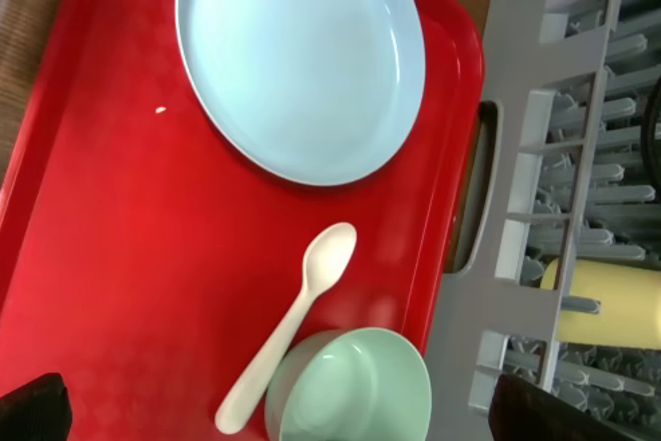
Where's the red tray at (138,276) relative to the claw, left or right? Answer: Left, I think.
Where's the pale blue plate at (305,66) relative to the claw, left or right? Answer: Right, I think.
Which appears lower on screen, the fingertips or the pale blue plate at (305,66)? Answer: The fingertips are lower in the 2D image.
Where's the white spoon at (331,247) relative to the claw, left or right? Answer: Right, I think.
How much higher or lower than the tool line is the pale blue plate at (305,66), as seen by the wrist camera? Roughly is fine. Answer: Just 5 centimetres up.
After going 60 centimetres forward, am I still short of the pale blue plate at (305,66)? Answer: no
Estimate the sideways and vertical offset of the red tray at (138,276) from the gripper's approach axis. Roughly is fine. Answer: The alignment correction needed for the red tray at (138,276) in the gripper's frame is 8 centimetres left and 6 centimetres down.
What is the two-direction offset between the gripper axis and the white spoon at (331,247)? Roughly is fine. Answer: The gripper should go 3 centimetres right and 6 centimetres down.
